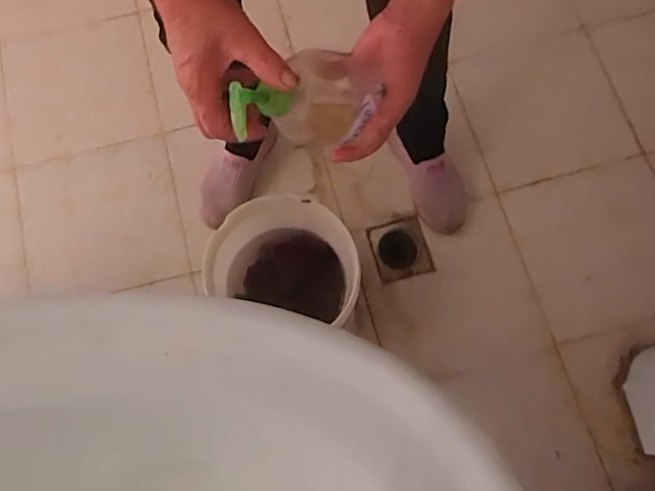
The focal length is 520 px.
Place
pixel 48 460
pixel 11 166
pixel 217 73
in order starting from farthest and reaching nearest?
pixel 11 166 → pixel 217 73 → pixel 48 460

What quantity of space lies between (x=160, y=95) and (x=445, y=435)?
3.498 feet

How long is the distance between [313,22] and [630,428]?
1009 millimetres

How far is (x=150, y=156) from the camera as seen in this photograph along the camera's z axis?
1.048 metres

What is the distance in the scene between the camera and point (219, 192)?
98.3 cm

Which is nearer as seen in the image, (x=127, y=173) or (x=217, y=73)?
(x=217, y=73)

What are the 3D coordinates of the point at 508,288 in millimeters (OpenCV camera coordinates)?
(344, 81, 1001)

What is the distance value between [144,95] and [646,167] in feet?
3.371

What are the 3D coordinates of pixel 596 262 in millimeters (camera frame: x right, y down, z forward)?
(507, 32, 996)

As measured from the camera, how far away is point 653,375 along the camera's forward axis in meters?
0.856

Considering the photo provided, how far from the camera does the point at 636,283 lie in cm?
97.1

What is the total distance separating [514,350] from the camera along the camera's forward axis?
0.977m

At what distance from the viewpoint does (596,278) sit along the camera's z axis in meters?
0.988

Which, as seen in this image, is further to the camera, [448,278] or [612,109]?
[612,109]

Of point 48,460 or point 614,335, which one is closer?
point 48,460

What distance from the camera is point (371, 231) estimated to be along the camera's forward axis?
3.262 ft

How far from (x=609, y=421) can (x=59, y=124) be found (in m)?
1.195

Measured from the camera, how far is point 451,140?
1.052 metres

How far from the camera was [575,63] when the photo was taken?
1134 millimetres

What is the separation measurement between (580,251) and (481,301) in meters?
0.213

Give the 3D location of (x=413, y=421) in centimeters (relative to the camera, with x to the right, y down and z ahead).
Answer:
(2.7, 5.5, 16.3)

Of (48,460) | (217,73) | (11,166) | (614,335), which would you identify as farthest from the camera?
(11,166)

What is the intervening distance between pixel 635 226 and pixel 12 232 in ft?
3.953
